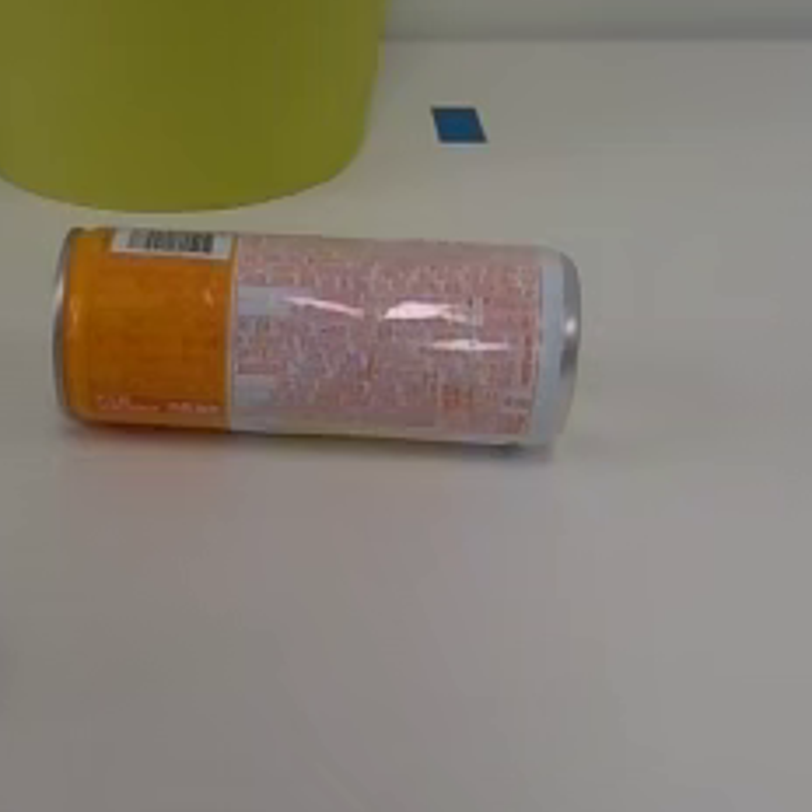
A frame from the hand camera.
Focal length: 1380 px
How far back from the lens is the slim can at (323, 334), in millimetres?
346 millimetres

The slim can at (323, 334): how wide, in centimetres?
5.2 centimetres

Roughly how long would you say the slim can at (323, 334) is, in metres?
0.130 metres

